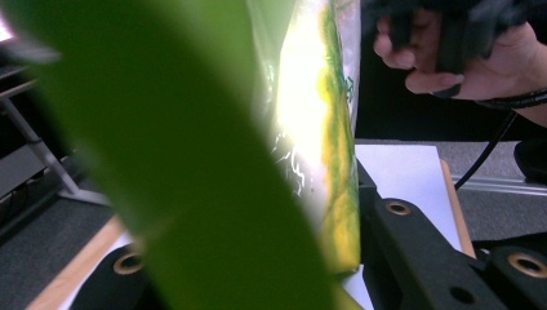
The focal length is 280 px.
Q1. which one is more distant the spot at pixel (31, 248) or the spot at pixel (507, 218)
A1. the spot at pixel (31, 248)

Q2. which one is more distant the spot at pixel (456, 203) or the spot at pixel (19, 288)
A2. the spot at pixel (19, 288)

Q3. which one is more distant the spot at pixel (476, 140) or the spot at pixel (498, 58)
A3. the spot at pixel (476, 140)

